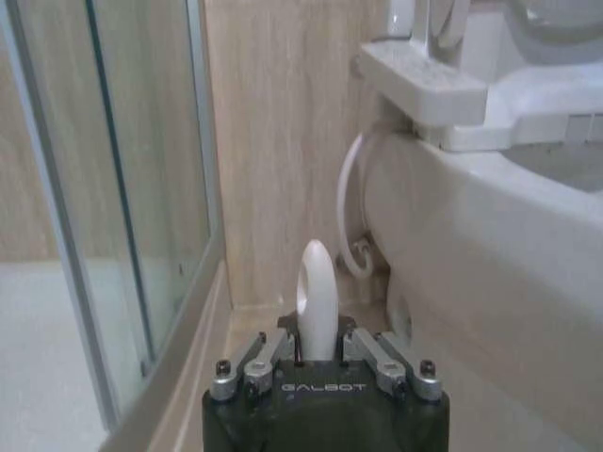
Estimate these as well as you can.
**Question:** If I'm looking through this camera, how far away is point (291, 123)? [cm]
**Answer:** Looks like 68.5 cm.

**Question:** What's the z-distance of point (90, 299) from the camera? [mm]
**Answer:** About 295 mm.

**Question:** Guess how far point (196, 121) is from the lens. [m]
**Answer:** Point (196, 121) sits about 0.601 m away.

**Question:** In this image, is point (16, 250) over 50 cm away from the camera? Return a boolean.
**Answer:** true

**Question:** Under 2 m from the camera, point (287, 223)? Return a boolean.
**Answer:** true

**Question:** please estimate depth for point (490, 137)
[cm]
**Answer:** Approximately 36.2 cm.

